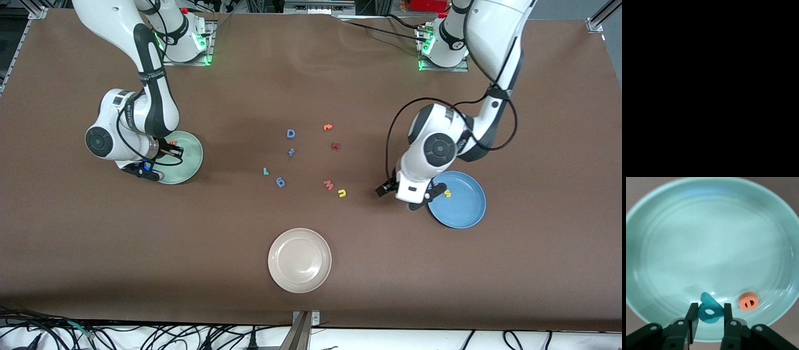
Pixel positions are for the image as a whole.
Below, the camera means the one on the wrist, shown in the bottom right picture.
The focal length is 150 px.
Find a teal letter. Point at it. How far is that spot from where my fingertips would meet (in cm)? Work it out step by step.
Where the fingertips would meet: pixel (711, 312), depth ≈ 16.4 cm
Teal letter: pixel (710, 309), depth ≈ 14.2 cm
Ahead = object depth - fingertip depth = 14.2 - 16.4 = -2.2 cm
Right of the fingertips ≈ 0.0 cm
Down from the fingertips ≈ -1.1 cm
Total distance = √(ahead² + right² + down²) = √((-2.2)² + 0.0² + (-1.1)²) = 2.5 cm
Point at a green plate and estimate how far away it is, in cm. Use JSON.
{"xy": [709, 222], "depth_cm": 14.8}
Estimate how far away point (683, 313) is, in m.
0.199
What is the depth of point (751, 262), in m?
0.173
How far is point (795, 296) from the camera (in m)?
0.171
